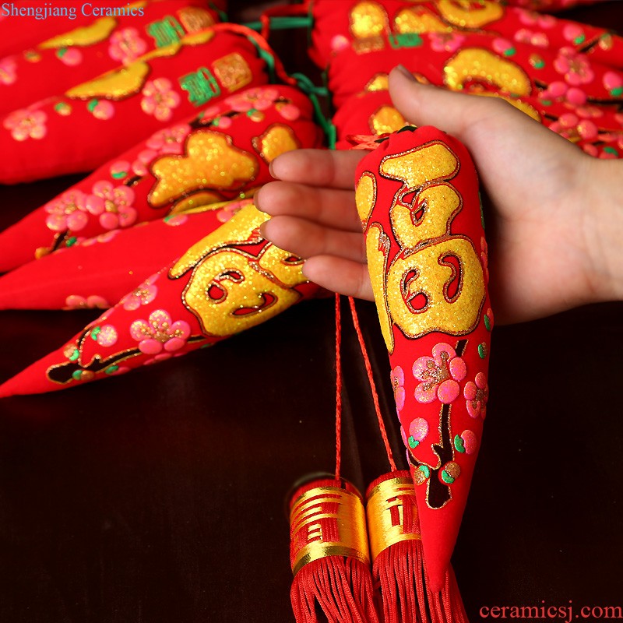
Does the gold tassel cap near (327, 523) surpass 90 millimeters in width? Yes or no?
no
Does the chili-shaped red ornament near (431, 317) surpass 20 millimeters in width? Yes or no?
yes
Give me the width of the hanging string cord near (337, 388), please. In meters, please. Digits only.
0.003
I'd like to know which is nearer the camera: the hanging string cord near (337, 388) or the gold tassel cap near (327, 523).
gold tassel cap
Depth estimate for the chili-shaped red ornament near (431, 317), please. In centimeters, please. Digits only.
51.6
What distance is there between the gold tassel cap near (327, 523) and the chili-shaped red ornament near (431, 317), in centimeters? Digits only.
11.4
